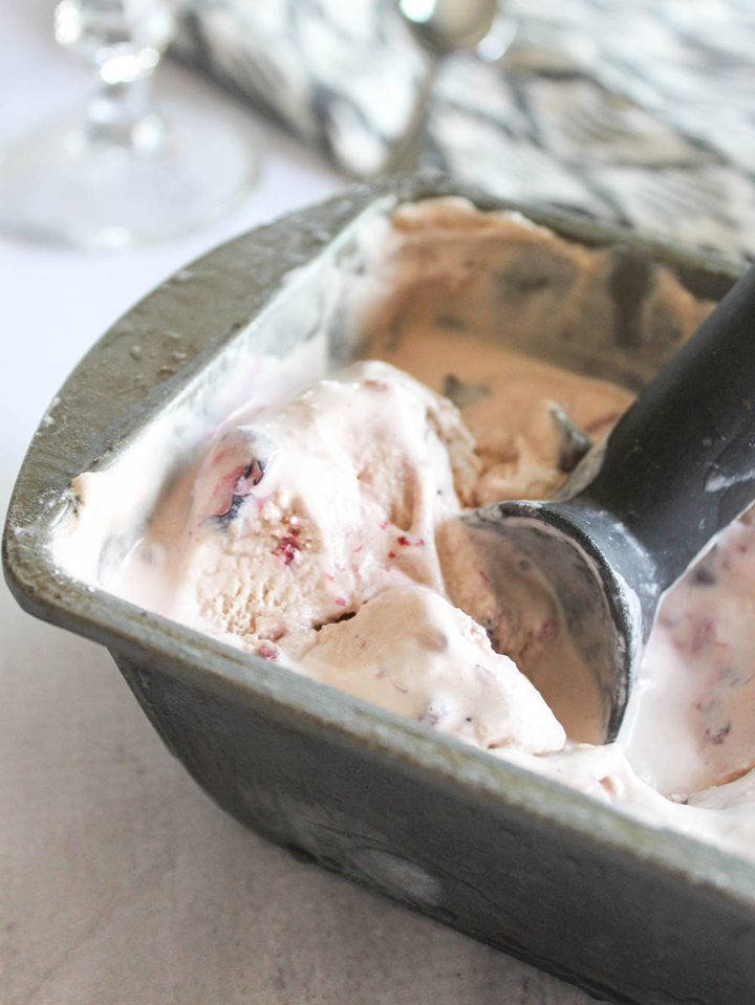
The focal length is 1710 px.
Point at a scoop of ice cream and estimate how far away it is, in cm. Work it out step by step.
Location: (323, 506)
Opposite edges: (182, 617), (449, 403)
Span in pixels = √((449 − 182)² + (617 − 403)²) = 342 px
True span ≈ 6.3 cm
Depth = focal length × true span ÷ span in pixels = 1710 × 6.3 ÷ 342 = 31.5 cm
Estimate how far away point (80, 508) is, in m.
0.294
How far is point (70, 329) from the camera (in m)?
0.431
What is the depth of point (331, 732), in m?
0.270
